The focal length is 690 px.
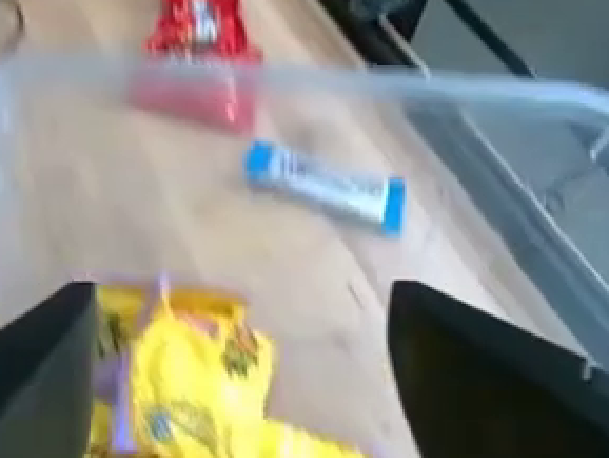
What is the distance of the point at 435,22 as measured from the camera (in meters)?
2.190

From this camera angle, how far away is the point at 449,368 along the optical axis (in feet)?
0.296

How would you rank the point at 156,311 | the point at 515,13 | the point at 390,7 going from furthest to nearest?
the point at 515,13, the point at 390,7, the point at 156,311

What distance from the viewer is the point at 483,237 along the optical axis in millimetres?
430

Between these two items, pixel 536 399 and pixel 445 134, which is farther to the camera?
pixel 445 134

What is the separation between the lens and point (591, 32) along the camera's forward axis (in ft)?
7.797

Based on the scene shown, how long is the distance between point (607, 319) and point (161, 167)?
0.255m

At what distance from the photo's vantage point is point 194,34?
0.456 meters

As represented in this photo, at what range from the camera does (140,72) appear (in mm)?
424

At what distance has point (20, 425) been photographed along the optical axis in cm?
6.7

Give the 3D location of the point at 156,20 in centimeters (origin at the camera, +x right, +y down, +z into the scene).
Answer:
(-10.8, -15.2, 47.9)

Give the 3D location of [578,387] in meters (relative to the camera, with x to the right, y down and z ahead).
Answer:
(0.027, 0.016, 0.076)

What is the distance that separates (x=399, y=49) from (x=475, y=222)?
14.5 cm

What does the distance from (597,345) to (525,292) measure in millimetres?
44

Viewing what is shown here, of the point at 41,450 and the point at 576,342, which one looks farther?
the point at 576,342

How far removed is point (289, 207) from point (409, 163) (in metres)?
0.095

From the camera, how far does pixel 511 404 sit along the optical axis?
0.078 m

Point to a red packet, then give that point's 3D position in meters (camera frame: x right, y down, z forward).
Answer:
[197, 24], at (-0.075, -0.142, 0.462)
